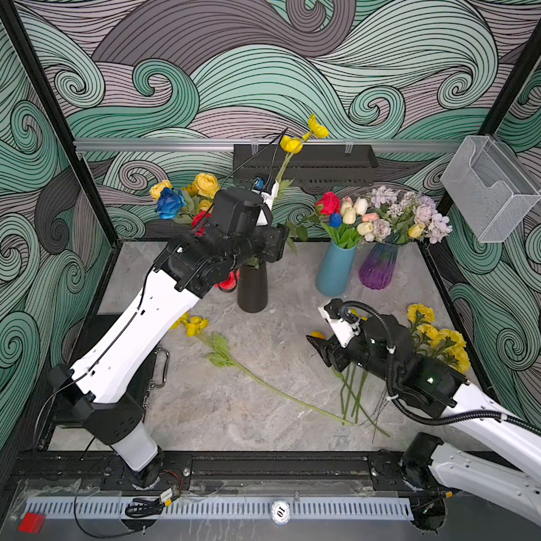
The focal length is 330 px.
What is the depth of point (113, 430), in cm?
44.6
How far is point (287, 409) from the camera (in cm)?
84.5
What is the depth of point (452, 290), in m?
1.125
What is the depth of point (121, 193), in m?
1.126
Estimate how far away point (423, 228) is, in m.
0.870
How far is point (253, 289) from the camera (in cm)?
99.6
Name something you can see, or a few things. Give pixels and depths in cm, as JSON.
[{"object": "black vase", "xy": [252, 292], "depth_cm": 101.2}, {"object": "teal ceramic vase", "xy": [335, 266], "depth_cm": 96.6}, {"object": "black left corner post", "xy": [91, 194], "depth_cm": 108.7}, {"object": "pink lilac flower bunch", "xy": [403, 215], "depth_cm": 90.6}, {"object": "black base rail", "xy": [393, 468], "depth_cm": 75.0}, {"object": "black corner frame post", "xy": [438, 215], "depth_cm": 88.0}]
